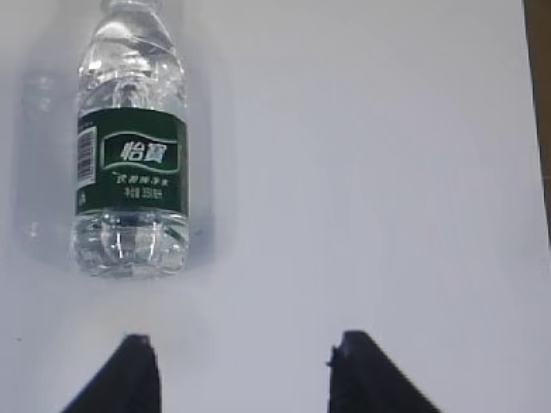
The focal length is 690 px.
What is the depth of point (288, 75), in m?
0.45
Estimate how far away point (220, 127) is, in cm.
42.9
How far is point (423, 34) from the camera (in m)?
0.47
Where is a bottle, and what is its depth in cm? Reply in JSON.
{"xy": [131, 234], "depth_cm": 35.0}
